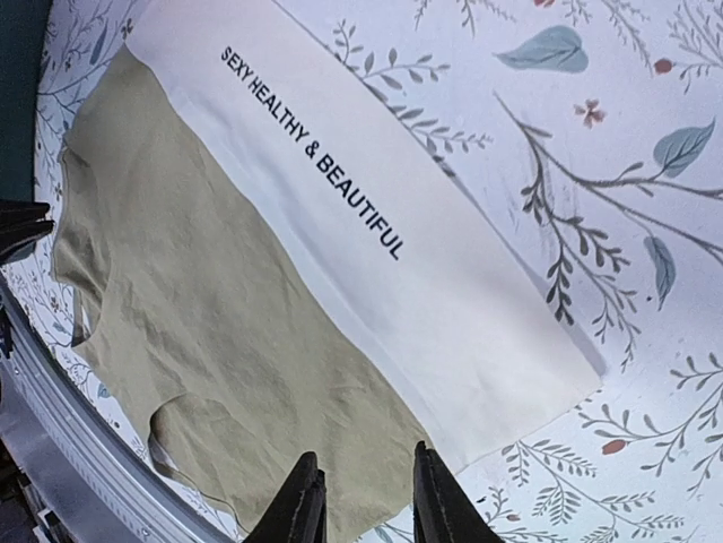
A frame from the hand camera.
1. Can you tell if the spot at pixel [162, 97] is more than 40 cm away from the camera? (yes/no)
no
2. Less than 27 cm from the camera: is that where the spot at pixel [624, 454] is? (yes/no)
yes
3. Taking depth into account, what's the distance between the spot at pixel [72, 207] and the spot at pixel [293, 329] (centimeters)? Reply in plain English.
The vector from the spot at pixel [72, 207] to the spot at pixel [293, 329] has a length of 20.6 cm.
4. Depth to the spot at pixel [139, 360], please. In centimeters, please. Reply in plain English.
The distance between the lens and the spot at pixel [139, 360] is 22.2 cm.
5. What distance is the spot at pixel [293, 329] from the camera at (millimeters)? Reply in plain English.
Along the camera's viewing axis, the spot at pixel [293, 329] is 172 mm out.
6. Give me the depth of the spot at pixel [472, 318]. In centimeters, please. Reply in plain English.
From the viewpoint of this photo, the spot at pixel [472, 318] is 14.2 cm away.
